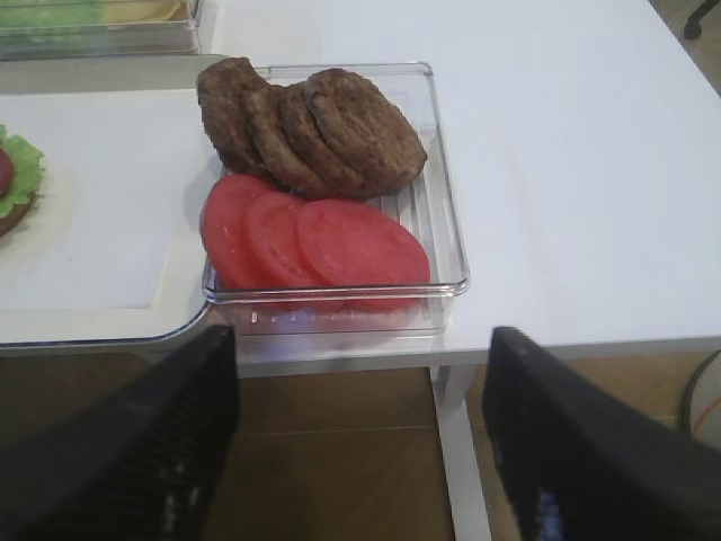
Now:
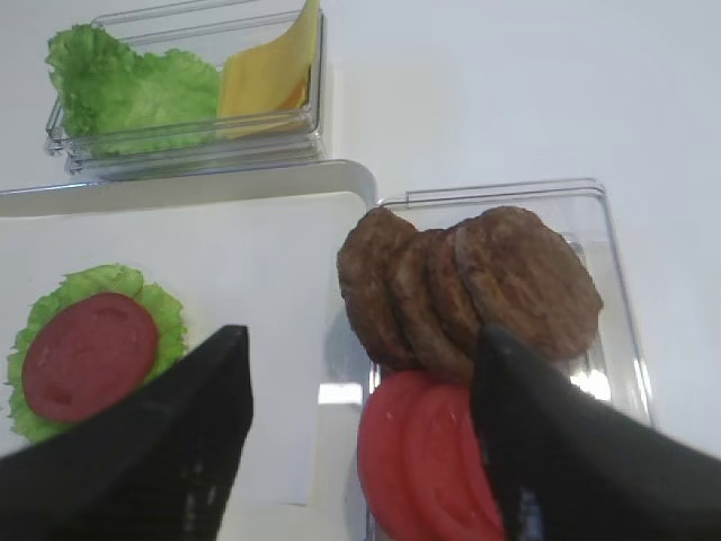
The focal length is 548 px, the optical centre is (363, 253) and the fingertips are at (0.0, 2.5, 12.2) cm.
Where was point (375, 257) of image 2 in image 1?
[233, 86]
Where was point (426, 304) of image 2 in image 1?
[275, 124]
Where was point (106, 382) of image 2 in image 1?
out of view
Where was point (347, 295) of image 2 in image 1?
[203, 101]
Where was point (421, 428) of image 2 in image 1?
[262, 211]
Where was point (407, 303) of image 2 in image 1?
[257, 117]
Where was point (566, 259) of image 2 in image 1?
[398, 120]
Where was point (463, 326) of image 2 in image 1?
[305, 135]
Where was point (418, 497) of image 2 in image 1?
[253, 250]
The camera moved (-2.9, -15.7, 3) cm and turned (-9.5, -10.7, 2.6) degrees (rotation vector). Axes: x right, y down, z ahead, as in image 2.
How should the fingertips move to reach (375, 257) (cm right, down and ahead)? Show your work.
Match in image 1: (233, 86)
Lens distortion: small
Corrected for the turn = (233, 86) rotated by (9.5, 10.7, -2.6) degrees = (323, -9)
Shift in y = -9 - 257 = -266 px
Pixels from centre = -9 - 253 = -262 px
Depth = (focal length * move down - pixels from centre * move ahead) / shift = (548 * (-15.7) - (-262) * 3) / (-266) = (-8603.6 - (-786)) / (-266) = -7817.6 / (-266) = 29.4 cm
Right of the camera = (x - centre x) * depth / focal length = (375 - 363) * 29.4 / 548 = 0.6 cm
Down from the camera = (y - centre y) * depth / focal length = (257 - 253) * 29.4 / 548 = 0.2 cm
Offset = (right, down, depth) - fingertips = (0.6, 0.2, 29.4) - (0.0, 2.5, 12.2) = (0.6, -2.3, 17.2) cm
Between the fingers? no
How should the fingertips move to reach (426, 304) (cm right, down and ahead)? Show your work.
Match in image 1: (275, 124)
Lens distortion: small
Corrected for the turn = (275, 124) rotated by (9.5, 10.7, -2.6) degrees = (368, 28)
Shift in y = 28 - 304 = -276 px
Pixels from centre = 28 - 253 = -225 px
Depth = (focal length * move down - pixels from centre * move ahead) / shift = (548 * (-15.7) - (-225) * 3) / (-276) = (-8603.6 - (-675)) / (-276) = -7928.6 / (-276) = 28.7 cm
Right of the camera = (x - centre x) * depth / focal length = (426 - 363) * 28.7 / 548 = 3.3 cm
Down from the camera = (y - centre y) * depth / focal length = (304 - 253) * 28.7 / 548 = 2.7 cm
Offset = (right, down, depth) - fingertips = (3.3, 2.7, 28.7) - (0.0, 2.5, 12.2) = (3.3, 0.2, 16.5) cm
Between the fingers? no
